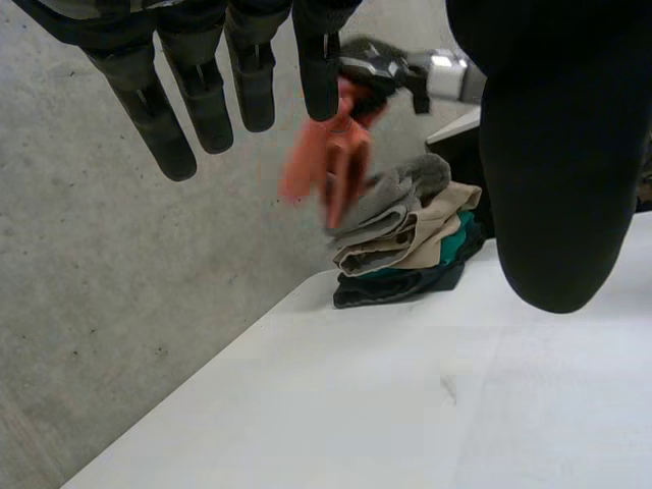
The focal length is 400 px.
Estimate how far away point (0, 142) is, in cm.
58.2
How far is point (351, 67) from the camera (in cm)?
53.3
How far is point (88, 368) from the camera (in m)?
0.620
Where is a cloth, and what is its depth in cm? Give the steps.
Location: (415, 180)
Opposite edges: (332, 246), (441, 158)
Size in the image = √((441 − 332)² + (246 − 158)²) = 140 px
Physical size ≈ 24.2 cm
Distance from the camera = focal length × physical size ÷ size in the image = 400 × 24.2 ÷ 140 = 69.1 cm
